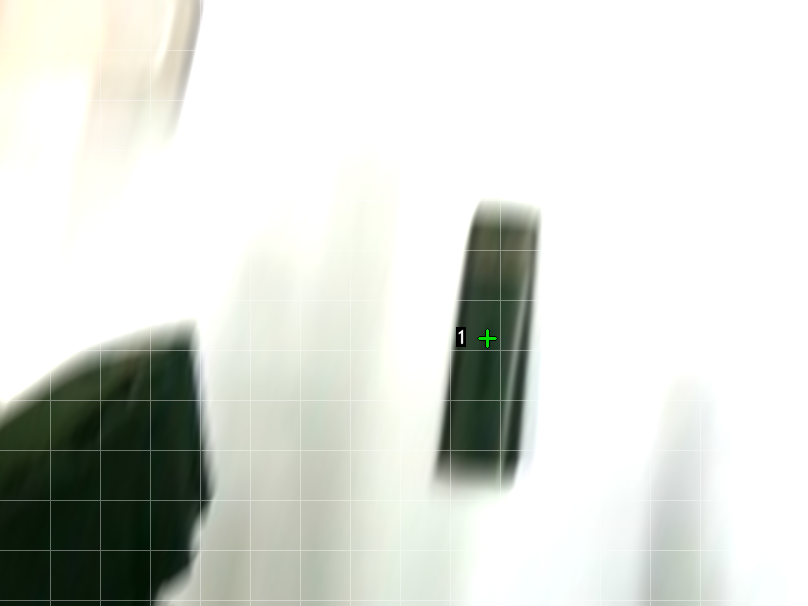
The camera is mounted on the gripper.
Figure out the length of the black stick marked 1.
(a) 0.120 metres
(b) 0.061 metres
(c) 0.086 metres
b

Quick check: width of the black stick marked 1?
0.017 metres

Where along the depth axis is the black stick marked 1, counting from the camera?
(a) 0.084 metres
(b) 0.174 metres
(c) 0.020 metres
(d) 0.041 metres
b

